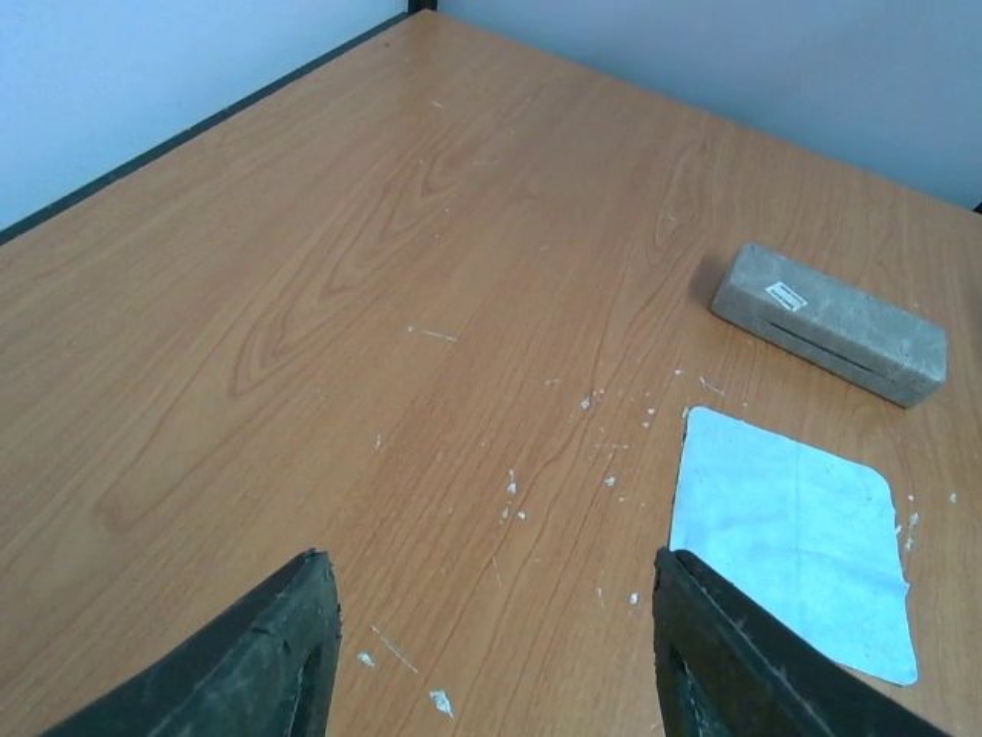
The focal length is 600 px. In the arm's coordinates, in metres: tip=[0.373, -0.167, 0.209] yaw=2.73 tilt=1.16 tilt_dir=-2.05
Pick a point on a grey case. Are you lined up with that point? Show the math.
Grey case: pixel (829, 326)
Spot straight below the gripper: below the image
Error right in the image ≈ 0.266 m
Error up in the image ≈ 0.266 m
Image right, in the arm's axes = (cos(yaw), sin(yaw)) = (cos(2.73), sin(2.73)) = (-0.916, 0.400)
Image up, in the arm's axes = (-sin(yaw), cos(yaw)) = (-0.400, -0.916)
Move = error right × image right + error up × image up = 0.266 × (-0.916, 0.400) + 0.266 × (-0.400, -0.916) = (-0.350, -0.137) m
New position = tip + move = (0.373, -0.167) + (-0.350, -0.137) = (0.023, -0.304) m
Length of the move = √((-0.350)² + (-0.137)²) = 0.376 m
Lined up (within 0.02 m)? 0.376 ≥ 0.02, so no
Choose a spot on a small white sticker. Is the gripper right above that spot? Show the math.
Small white sticker: pixel (784, 297)
Spot straight below the gripper: below the image
Error right in the image ≈ 0.240 m
Error up in the image ≈ 0.290 m
Image right, in the arm's axes = (cos(yaw), sin(yaw)) = (cos(2.73), sin(2.73)) = (-0.916, 0.400)
Image up, in the arm's axes = (-sin(yaw), cos(yaw)) = (-0.400, -0.916)
Move = error right × image right + error up × image up = 0.240 × (-0.916, 0.400) + 0.290 × (-0.400, -0.916) = (-0.336, -0.170) m
New position = tip + move = (0.373, -0.167) + (-0.336, -0.170) = (0.037, -0.337) m
Length of the move = √((-0.336)² + (-0.170)²) = 0.377 m
Lined up (within 0.02 m)? 0.377 ≥ 0.02, so no
